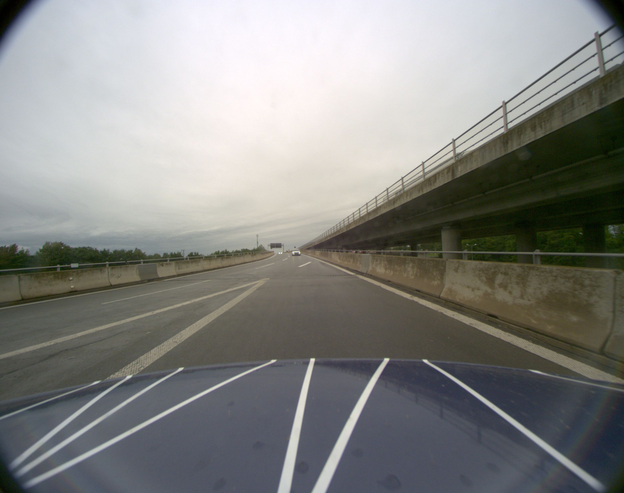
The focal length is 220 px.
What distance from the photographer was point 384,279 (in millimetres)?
9075

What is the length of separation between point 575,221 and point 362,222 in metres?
19.2

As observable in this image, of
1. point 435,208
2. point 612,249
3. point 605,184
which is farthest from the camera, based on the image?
point 612,249

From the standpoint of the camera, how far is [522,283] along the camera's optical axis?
3.68m

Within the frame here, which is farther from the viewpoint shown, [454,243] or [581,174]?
[454,243]

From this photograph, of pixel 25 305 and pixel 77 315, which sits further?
pixel 25 305

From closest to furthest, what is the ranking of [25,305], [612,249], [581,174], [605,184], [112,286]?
1. [605,184]
2. [581,174]
3. [25,305]
4. [112,286]
5. [612,249]

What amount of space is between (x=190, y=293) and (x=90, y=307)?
3087mm

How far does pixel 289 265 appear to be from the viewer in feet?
70.9

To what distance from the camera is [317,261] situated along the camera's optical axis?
26393mm

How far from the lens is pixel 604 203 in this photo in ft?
41.3

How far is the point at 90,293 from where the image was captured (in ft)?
34.9

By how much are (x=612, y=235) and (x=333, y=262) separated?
88.2 meters

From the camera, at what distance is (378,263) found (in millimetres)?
9996

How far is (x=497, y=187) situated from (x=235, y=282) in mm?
14076

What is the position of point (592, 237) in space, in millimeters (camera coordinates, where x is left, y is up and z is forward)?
(-24406, 972, 19149)

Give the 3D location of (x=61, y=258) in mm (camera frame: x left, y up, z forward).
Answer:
(89037, -3216, 77488)

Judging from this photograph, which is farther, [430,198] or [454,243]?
[454,243]

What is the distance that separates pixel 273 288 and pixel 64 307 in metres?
7.50

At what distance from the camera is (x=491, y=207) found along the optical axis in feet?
38.1

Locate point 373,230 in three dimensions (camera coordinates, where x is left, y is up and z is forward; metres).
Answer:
(-7.68, 2.29, 27.88)

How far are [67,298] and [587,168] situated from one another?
2124 cm

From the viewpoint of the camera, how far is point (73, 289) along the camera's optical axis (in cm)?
1009
